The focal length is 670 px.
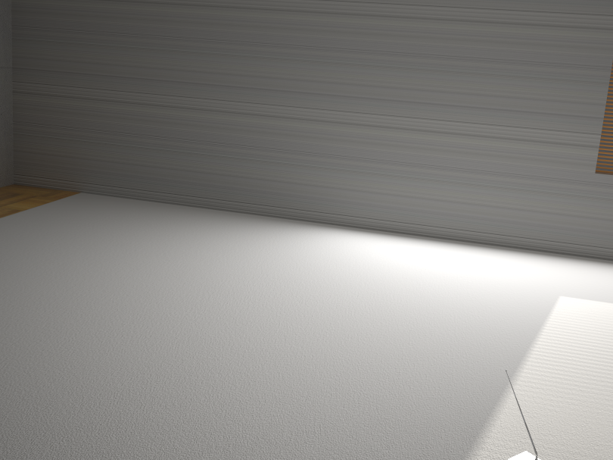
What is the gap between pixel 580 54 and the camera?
16.2 ft

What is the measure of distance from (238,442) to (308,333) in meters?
1.04

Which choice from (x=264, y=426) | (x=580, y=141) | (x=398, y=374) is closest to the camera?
(x=264, y=426)

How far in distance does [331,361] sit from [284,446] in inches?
29.4

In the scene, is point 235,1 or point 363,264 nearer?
point 363,264

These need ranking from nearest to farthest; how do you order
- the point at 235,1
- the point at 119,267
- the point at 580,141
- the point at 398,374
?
the point at 398,374
the point at 119,267
the point at 580,141
the point at 235,1

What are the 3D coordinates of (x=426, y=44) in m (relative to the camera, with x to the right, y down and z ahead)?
(0.94, -1.45, 5.17)

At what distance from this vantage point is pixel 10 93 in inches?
240

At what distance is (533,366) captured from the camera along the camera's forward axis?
3.26 m

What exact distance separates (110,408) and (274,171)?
3338 mm

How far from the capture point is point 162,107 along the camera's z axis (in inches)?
229

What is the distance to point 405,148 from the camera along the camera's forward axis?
539cm

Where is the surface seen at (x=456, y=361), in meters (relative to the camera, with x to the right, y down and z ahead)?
(0.72, 0.63, 3.25)

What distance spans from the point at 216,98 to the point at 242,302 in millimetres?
2465

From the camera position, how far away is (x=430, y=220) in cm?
548

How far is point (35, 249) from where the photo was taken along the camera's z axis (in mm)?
4440

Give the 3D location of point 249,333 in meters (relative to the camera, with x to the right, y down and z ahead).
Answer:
(-0.29, 0.51, 3.39)

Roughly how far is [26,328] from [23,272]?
0.85 meters

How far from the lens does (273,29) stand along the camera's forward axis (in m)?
5.42

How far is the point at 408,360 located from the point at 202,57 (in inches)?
136

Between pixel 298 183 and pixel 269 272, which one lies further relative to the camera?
pixel 298 183

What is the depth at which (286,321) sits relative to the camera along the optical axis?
11.7ft

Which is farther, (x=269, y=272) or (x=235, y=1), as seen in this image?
(x=235, y=1)
